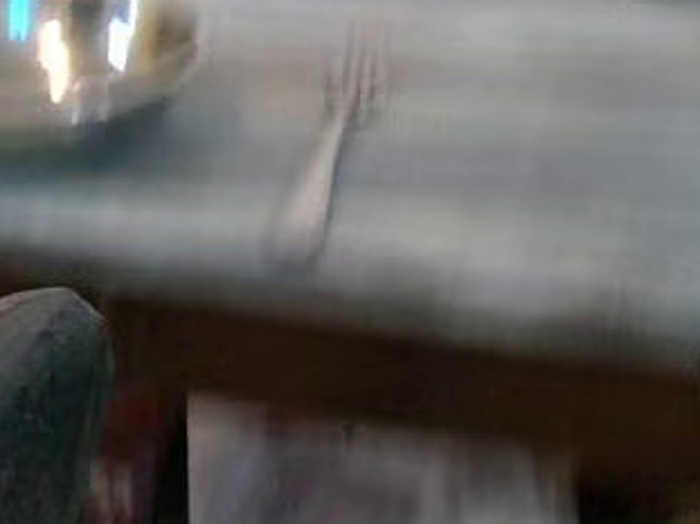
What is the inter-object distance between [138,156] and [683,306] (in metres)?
0.181

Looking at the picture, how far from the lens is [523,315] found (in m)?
0.266

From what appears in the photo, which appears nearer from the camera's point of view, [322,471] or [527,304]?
[527,304]

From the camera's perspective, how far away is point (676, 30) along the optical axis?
49.8 cm

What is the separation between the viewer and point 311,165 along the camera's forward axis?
1.028 ft

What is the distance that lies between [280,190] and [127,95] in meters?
0.059

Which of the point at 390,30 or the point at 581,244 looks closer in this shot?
the point at 581,244

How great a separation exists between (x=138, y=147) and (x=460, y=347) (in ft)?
0.431

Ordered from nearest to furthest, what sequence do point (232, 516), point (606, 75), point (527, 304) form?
point (527, 304), point (606, 75), point (232, 516)

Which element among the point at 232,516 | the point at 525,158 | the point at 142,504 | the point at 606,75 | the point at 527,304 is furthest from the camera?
the point at 142,504

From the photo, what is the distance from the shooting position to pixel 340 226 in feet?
0.931

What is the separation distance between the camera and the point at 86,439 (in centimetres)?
9.4

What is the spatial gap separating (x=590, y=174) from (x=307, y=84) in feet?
0.403

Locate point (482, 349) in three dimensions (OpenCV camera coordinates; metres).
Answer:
(0.040, 0.026, 0.277)

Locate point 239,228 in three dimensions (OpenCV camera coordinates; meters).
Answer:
(-0.034, -0.010, 0.276)

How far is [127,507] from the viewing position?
3.323ft

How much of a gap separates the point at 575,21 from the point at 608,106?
12.6cm

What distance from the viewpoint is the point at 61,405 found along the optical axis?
85 mm

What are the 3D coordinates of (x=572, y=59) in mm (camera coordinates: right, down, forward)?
(105, -96, 440)

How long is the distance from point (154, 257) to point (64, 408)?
0.620 ft

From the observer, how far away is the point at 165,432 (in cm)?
95.8

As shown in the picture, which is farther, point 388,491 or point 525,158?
point 388,491

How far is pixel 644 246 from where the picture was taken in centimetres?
28.7
